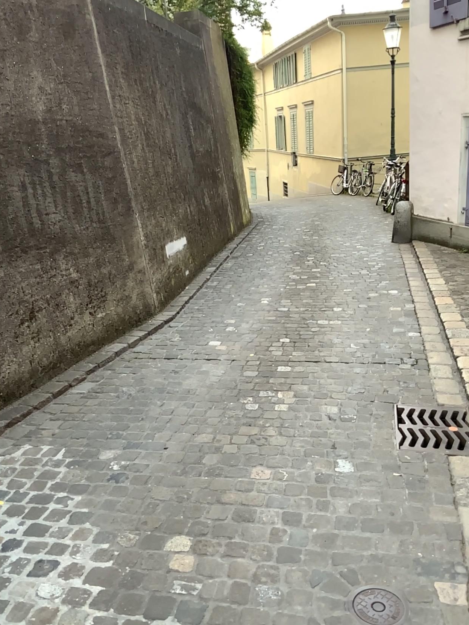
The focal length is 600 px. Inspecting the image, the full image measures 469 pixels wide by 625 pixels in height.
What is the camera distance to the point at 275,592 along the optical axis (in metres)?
1.98

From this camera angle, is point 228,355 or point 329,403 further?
point 228,355

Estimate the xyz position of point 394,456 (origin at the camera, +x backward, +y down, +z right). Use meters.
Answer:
(-2.78, 0.67, 0.74)

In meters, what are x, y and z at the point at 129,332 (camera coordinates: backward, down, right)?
(-4.89, 0.16, -0.86)

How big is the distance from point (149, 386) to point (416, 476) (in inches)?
71.2

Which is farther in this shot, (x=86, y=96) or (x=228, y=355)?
(x=86, y=96)

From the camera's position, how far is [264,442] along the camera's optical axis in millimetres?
2987

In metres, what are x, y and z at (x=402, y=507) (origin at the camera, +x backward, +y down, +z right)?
(-2.39, 0.78, 0.67)

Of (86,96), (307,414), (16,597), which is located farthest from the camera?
(86,96)

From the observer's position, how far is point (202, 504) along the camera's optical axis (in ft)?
8.17

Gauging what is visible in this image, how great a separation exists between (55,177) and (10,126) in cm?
48

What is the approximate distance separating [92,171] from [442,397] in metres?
2.96

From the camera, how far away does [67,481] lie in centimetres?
270

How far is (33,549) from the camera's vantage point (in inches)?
88.7

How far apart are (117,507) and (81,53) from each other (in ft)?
11.5

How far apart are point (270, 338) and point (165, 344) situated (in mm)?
797

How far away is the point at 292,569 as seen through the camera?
209 cm

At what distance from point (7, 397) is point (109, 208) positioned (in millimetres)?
1813

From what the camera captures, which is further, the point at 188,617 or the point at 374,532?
the point at 374,532

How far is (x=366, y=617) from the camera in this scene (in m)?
1.86

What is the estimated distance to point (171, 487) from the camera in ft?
8.61

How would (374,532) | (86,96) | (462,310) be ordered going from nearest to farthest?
1. (374,532)
2. (86,96)
3. (462,310)

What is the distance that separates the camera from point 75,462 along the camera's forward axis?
9.45 feet
